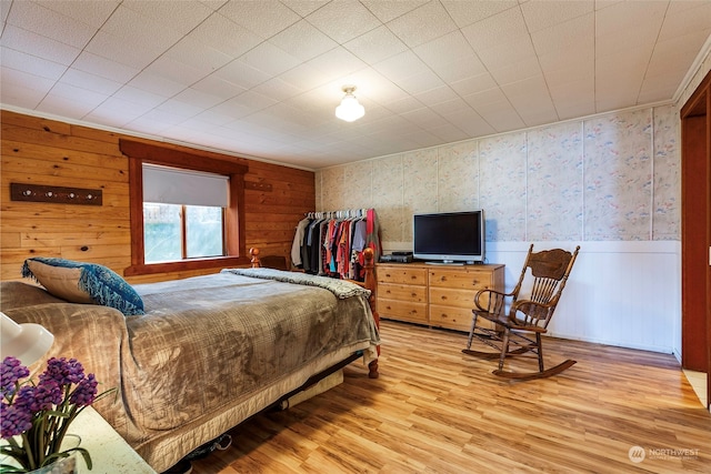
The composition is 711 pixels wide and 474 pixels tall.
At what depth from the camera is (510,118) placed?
3279 mm

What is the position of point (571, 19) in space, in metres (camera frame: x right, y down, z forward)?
(1.15, -1.16, 1.73)

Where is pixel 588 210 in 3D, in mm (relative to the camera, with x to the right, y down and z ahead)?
(2382, -273, 3332)

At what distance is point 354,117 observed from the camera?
2461mm

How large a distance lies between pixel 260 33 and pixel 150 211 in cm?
282

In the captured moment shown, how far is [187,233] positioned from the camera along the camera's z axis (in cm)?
412

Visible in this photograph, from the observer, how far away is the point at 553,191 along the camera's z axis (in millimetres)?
3523

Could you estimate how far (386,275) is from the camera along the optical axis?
14.0 ft

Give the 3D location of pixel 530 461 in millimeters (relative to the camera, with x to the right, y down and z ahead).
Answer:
(885, 1135, 1646)

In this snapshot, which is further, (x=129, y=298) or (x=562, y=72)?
(x=562, y=72)

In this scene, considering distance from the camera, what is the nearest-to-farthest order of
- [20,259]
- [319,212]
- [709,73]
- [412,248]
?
[709,73]
[20,259]
[412,248]
[319,212]

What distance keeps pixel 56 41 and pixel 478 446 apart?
10.7ft

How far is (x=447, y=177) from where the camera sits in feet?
13.9

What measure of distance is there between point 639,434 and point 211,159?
4670mm

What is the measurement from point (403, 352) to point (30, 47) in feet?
11.4

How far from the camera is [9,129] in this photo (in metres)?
2.75

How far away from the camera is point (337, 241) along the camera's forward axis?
479cm

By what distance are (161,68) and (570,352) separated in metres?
4.11

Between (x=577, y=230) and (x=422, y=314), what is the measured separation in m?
1.89

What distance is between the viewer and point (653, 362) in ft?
9.21

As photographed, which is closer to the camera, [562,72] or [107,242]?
[562,72]

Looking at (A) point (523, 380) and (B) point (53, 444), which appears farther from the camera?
(A) point (523, 380)

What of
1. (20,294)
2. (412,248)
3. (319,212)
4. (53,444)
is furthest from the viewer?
(319,212)
